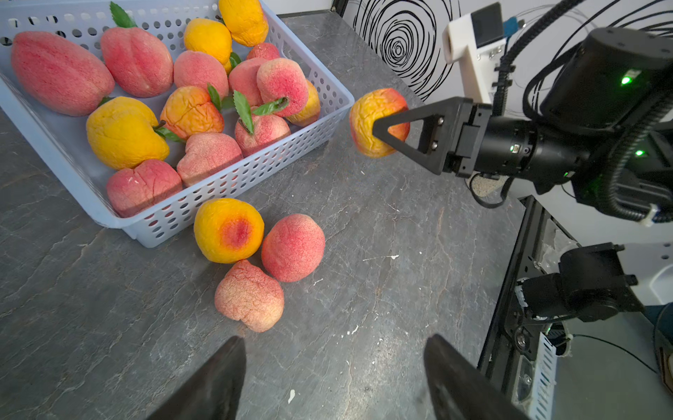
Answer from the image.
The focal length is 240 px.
Input: If the orange peach at (249,293) stays put, which way does the basket at (78,19) go to reach it, right or left?
Output: right
Input: Given that the basket at (78,19) won't move, must the wrinkled pink peach at (197,69) go left or right to reach it?
Output: left
Input: When the wrinkled pink peach at (197,69) is moved to the orange peach at (249,293), is the motion up or down in the image?
Output: down
